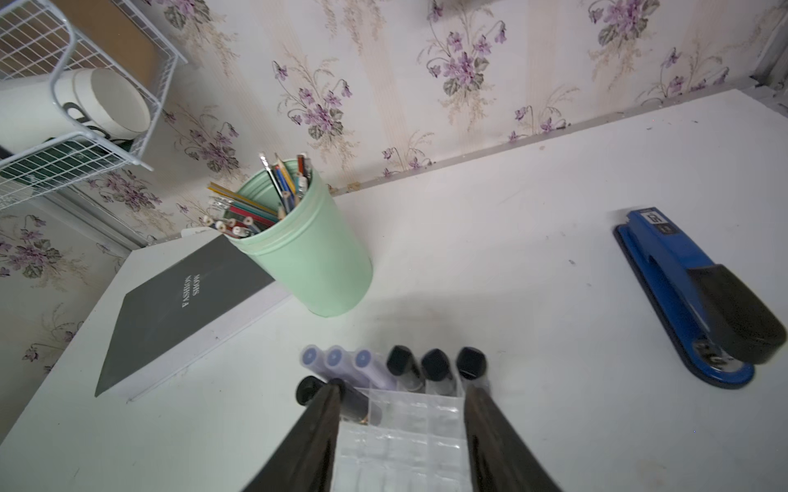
How far off is the organizer at (78, 159) from whoever took this picture?
(1) 61.0 cm (2) 28.8 cm
Answer: 2
how far forward along the gripper's axis is the mint pen cup at (310, 251) relative to the finger tips
(1) 2.1 cm (2) 4.3 cm (3) 18.0 cm (4) 8.8 cm
Answer: 3
Operator check: the organizer at (78, 159) left or right of TCP?
(1) left (2) right
Answer: 1
Does the mint pen cup at (310, 251) lie on the left-hand or right-hand side of the gripper?
(1) left (2) right
Answer: 1
